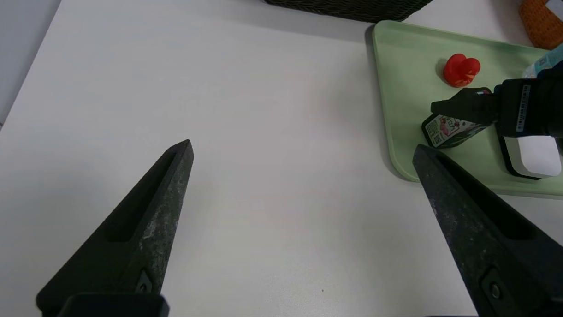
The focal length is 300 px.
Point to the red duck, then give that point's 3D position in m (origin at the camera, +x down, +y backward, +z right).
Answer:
(461, 69), at (-0.126, -0.423, 0.257)

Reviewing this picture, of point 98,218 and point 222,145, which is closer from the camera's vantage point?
point 98,218

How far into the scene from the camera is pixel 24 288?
0.806ft

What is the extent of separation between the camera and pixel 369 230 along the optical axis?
32.6cm

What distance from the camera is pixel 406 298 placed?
30.3 cm

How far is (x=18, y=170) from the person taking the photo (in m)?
0.283

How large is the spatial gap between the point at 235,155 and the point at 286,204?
3.07 inches

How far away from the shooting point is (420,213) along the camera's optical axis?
0.347m

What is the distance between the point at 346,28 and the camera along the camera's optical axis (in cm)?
45.7

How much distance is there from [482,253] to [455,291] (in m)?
0.292

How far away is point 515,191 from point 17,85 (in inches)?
24.01

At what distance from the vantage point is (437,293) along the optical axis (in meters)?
0.312

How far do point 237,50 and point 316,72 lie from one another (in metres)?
0.111

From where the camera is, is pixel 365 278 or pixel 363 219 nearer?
pixel 365 278

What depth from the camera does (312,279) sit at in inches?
11.53

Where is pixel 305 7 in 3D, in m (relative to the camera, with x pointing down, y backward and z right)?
(-0.227, -0.447, 0.035)

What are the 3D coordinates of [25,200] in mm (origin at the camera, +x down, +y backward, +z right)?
(39, -273, -240)

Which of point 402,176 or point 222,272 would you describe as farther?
point 402,176
